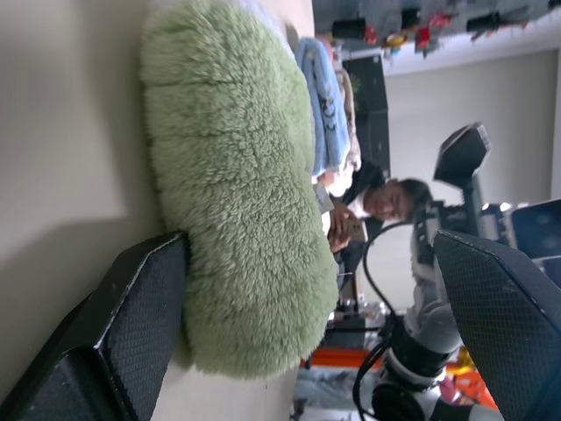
Input: How far off is the spot at pixel column 195, row 151 from whoever took this picture in m? Use a full sentence.
Output: The range from the camera to the spot at pixel column 195, row 151 is 0.090 m.
Input: Please compare the spot at pixel column 136, row 399 and the spot at pixel column 429, row 260 and say which is nearer to the camera. Use a full sentence.
Output: Between the spot at pixel column 136, row 399 and the spot at pixel column 429, row 260, the one closer to the camera is the spot at pixel column 136, row 399.
Input: I need to know if the spot at pixel column 173, row 26 is closer than 0.07 m to the camera. (yes/no)
Output: no
Input: Tell me how far into the scene the spot at pixel column 177, row 174 sits, measured from the camera. In m, please. Use a full sentence.
Output: Relative to the camera, the spot at pixel column 177, row 174 sits at a depth of 0.092 m.
